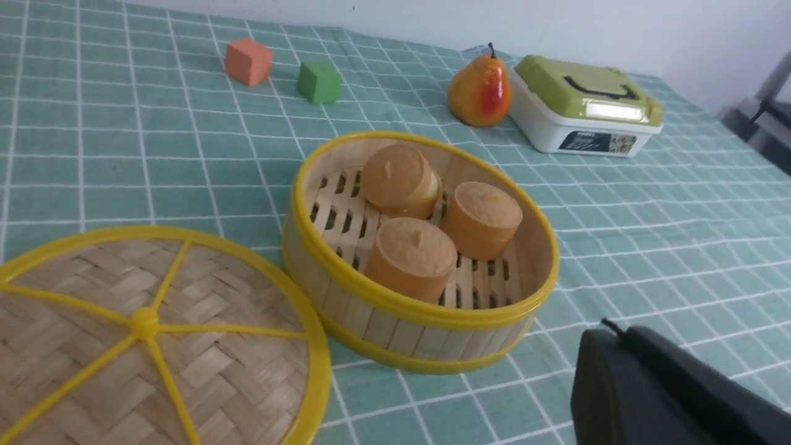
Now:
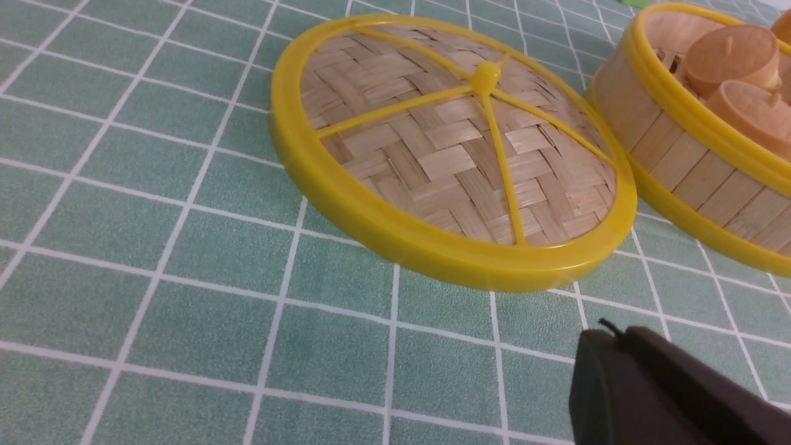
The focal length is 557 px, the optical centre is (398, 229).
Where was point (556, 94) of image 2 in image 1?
[239, 282]
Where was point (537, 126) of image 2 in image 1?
[216, 343]
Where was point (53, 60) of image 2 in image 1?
out of view
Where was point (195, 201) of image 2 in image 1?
out of view
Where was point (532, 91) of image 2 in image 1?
[209, 295]
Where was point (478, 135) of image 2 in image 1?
[151, 389]
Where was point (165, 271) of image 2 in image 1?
out of view
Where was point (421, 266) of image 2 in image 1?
out of view
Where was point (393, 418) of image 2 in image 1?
out of view
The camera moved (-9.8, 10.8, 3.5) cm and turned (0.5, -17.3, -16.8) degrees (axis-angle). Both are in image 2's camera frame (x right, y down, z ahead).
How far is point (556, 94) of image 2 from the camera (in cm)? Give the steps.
Same point in image 1: (239, 282)
Lens distortion: small
Corrected for the turn = (239, 282) rotated by (-0.5, 17.3, 16.8) degrees = (400, 262)
Disparity in y = 262 - 94 = 168 px
Pixels from centre = 262 - 229 = 33 px
Depth = (focal length * move down - pixels from centre * move ahead) / disparity = (557 * 10.8 - 33 * 3.5) / 168 = (6015.6 - 115.5) / 168 = 5900.1 / 168 = 35.1 cm
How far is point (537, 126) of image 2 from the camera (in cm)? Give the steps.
Same point in image 1: (216, 343)
Lens distortion: small
Corrected for the turn = (216, 343) rotated by (-0.5, 17.3, 16.8) degrees = (364, 311)
Disparity in y = 311 - 126 = 185 px
Pixels from centre = 311 - 229 = 82 px
Depth = (focal length * move down - pixels from centre * move ahead) / disparity = (557 * 10.8 - 82 * 3.5) / 185 = (6015.6 - 287) / 185 = 5728.6 / 185 = 31.0 cm
